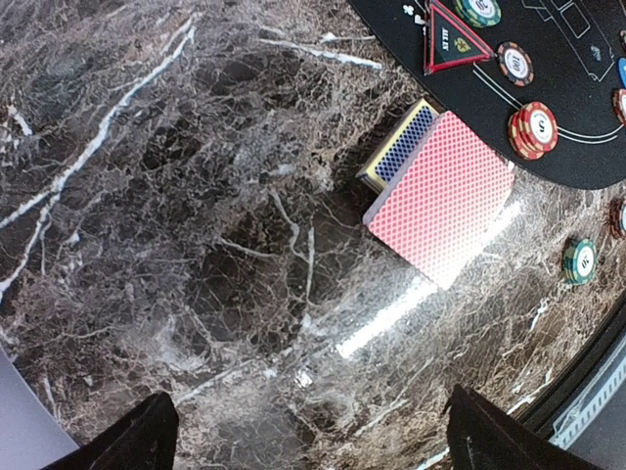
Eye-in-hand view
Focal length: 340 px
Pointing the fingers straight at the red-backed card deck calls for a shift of 7.0 centimetres to the right and 2.5 centimetres up.
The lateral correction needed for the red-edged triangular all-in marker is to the right.
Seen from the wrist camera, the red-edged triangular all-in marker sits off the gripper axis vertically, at 13.3 centimetres up.
